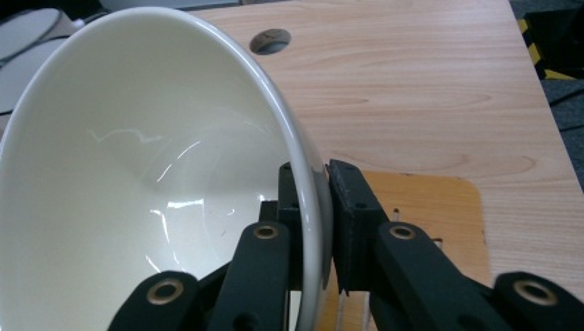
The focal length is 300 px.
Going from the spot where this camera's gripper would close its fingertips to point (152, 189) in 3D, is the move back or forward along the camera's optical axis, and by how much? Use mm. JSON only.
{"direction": "forward", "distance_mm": 63}

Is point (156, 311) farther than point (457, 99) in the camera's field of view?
No

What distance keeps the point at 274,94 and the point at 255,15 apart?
13.83 inches

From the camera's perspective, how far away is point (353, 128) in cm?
25.3

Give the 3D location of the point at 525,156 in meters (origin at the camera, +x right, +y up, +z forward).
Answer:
(0.166, 0.006, 0.210)

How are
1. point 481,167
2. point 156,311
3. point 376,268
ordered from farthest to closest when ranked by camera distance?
point 481,167, point 376,268, point 156,311

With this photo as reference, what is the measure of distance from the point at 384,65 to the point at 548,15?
4.098 feet

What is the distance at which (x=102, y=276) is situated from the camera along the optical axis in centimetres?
15.8

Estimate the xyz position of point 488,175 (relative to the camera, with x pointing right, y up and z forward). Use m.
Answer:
(0.138, -0.007, 0.207)

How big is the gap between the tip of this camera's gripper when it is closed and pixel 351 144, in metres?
0.141

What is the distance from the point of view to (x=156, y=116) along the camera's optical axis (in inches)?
6.54

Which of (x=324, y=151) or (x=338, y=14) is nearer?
(x=324, y=151)

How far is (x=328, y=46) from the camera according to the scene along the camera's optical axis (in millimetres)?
320

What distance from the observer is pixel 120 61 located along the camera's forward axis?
5.22 inches

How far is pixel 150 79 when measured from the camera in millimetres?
147

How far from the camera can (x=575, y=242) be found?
0.175 m

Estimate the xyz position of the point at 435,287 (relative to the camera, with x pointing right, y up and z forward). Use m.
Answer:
(0.026, -0.022, 0.053)

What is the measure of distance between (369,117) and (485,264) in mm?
136

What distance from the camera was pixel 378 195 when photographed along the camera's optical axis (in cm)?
21.3

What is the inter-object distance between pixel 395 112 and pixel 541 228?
12.8 centimetres

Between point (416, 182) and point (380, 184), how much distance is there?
2.5 cm

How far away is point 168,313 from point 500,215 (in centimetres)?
21.0

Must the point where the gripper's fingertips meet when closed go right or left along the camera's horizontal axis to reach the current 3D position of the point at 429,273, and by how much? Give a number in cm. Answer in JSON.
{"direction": "right", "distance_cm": 1.7}

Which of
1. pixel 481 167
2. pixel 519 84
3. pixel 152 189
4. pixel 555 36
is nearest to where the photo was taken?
pixel 152 189

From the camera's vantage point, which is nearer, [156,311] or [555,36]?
[156,311]

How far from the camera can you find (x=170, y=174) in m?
0.175

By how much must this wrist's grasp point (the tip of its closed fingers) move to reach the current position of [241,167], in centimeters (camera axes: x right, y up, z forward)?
(-3.6, 0.5, 5.2)
